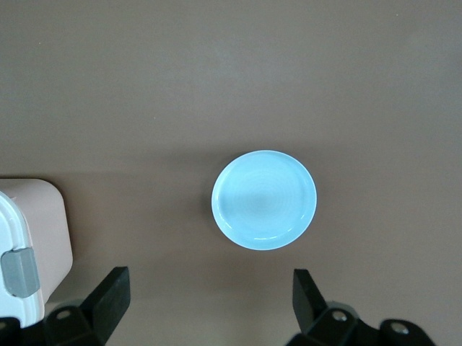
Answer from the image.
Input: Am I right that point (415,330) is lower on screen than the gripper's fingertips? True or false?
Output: True
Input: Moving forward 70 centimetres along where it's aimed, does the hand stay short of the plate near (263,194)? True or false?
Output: False
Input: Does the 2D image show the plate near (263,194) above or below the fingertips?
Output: Above
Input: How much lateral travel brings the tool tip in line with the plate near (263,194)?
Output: 7.0 centimetres to the right
